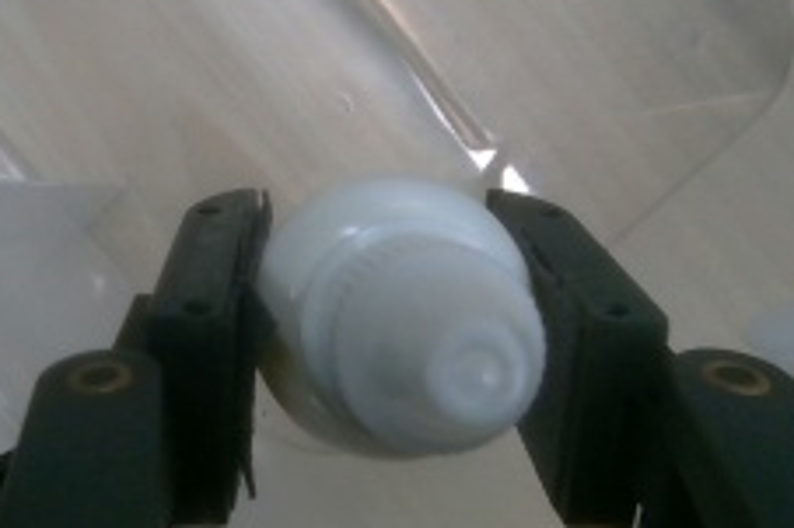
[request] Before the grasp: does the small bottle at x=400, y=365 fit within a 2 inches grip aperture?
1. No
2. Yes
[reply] 2. Yes
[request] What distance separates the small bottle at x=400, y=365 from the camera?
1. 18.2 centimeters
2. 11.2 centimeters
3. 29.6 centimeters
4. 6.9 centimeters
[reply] 4. 6.9 centimeters
